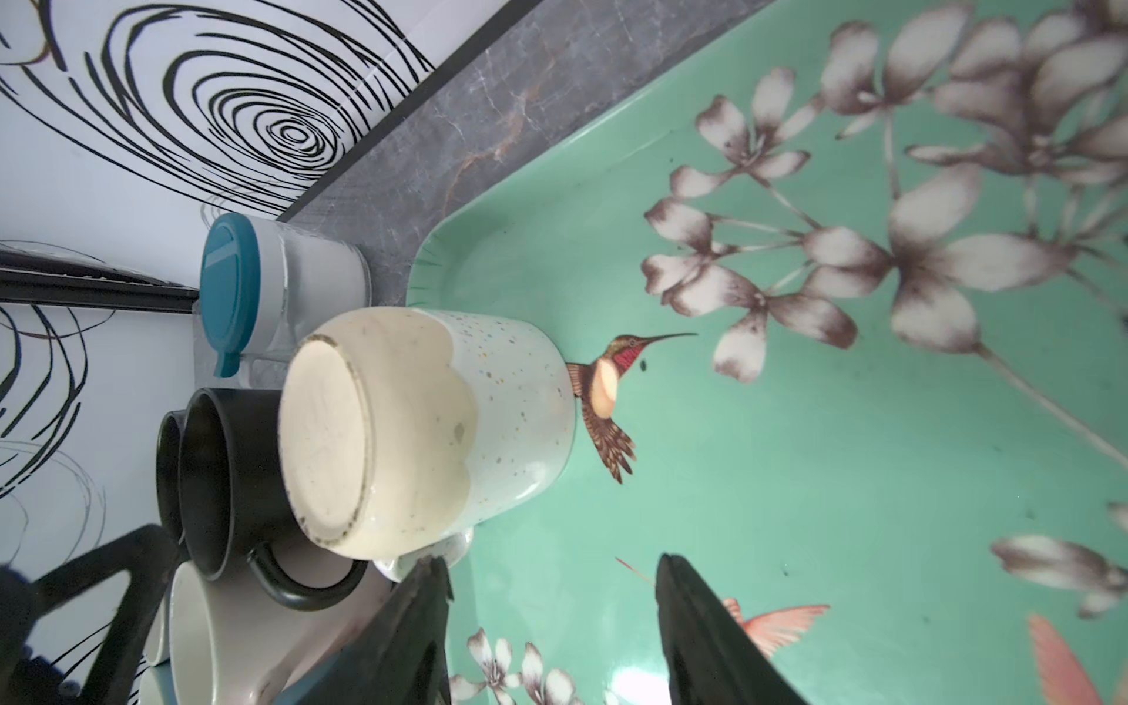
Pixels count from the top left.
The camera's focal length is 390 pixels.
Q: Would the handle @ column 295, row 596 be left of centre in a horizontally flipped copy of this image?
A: No.
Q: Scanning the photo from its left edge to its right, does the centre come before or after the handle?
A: After.
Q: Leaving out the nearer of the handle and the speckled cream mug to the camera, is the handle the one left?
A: Yes.
